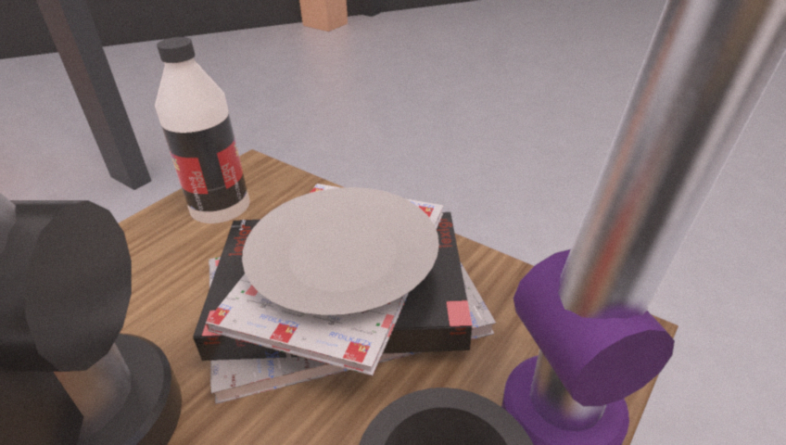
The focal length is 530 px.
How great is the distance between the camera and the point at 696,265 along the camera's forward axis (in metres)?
1.432

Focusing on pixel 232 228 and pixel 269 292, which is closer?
pixel 269 292

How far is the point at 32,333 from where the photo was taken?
0.802ft

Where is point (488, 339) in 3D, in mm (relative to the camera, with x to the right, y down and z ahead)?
(76, 94, 425)

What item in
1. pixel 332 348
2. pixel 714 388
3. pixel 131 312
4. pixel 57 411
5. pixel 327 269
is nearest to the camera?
pixel 57 411

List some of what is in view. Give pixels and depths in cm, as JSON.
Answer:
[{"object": "plate", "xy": [340, 250], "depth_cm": 43.1}]

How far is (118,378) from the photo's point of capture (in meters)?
0.341

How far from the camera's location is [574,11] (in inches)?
126.59

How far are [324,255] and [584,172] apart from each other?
1563 mm

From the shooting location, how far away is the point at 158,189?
179.9cm

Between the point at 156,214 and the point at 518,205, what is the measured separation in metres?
1.278

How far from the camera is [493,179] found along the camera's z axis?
179.1 cm

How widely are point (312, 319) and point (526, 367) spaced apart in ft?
0.498

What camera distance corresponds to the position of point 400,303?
0.399 metres

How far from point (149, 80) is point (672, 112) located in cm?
275.4

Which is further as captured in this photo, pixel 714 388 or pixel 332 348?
pixel 714 388

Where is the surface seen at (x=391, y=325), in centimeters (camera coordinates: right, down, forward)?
(-0.1, 7.5, 38.3)

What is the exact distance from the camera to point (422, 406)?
0.325 metres
